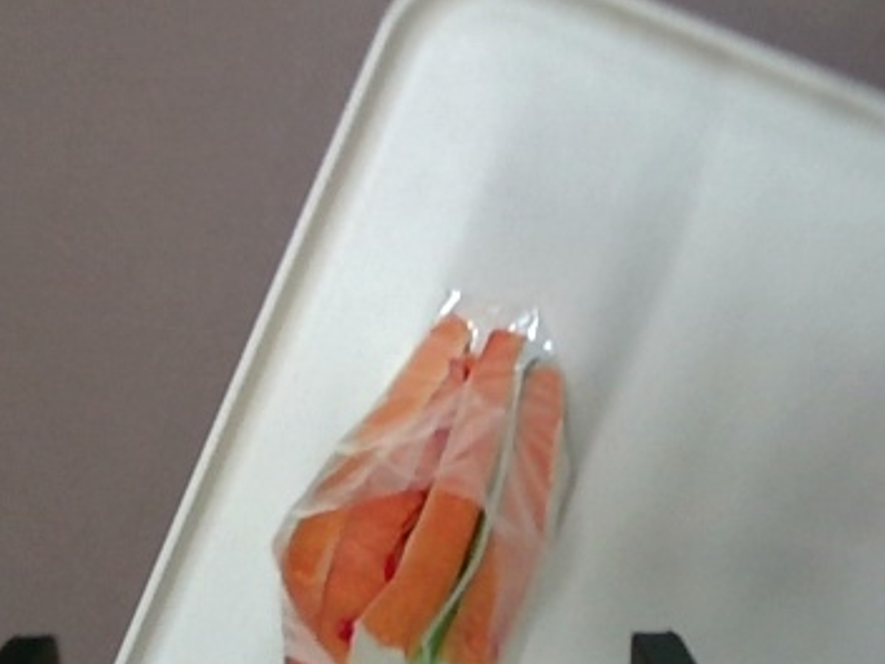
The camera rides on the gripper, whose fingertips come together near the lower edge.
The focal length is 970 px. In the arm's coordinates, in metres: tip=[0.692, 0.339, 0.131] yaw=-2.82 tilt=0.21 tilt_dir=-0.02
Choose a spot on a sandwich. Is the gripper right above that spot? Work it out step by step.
Sandwich: pixel (426, 582)
Going straight down, the gripper lands at: (395, 583)
Gap right in the picture ≈ 0.005 m
Gap up in the picture ≈ 0.000 m
Picture right, in the arm's axes = (cos(yaw), sin(yaw)) = (cos(-2.82), sin(-2.82)) = (-0.949, -0.316)
Picture up, in the arm's axes = (-sin(yaw), cos(yaw)) = (0.316, -0.949)
Move = gap right × picture right + gap up × picture up = 0.005 × (-0.949, -0.316) + 0.000 × (0.316, -0.949) = (-0.005, -0.002) m
Goal = tip + move = (0.692, 0.339) + (-0.005, -0.002) = (0.687, 0.337) m
Distance to move = √((-0.005)² + (-0.002)²) = 0.005 m
Lined up (within 0.02 m)? 0.005 < 0.02, so yes
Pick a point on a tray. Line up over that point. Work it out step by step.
Tray: pixel (780, 285)
Going straight down, the gripper lands at: (395, 583)
Gap right in the picture ≈ 0.085 m
Gap up in the picture ≈ 0.052 m
Picture right, in the arm's axes = (cos(yaw), sin(yaw)) = (cos(-2.82), sin(-2.82)) = (-0.949, -0.316)
Picture up, in the arm's axes = (-sin(yaw), cos(yaw)) = (0.316, -0.949)
Move = gap right × picture right + gap up × picture up = 0.085 × (-0.949, -0.316) + 0.052 × (0.316, -0.949) = (-0.064, -0.076) m
Goal = tip + move = (0.692, 0.339) + (-0.064, -0.076) = (0.628, 0.263) m
Distance to move = √((-0.064)² + (-0.076)²) = 0.099 m
Lined up to begin with (within 0.02 m)? 0.099 ≥ 0.02, so no
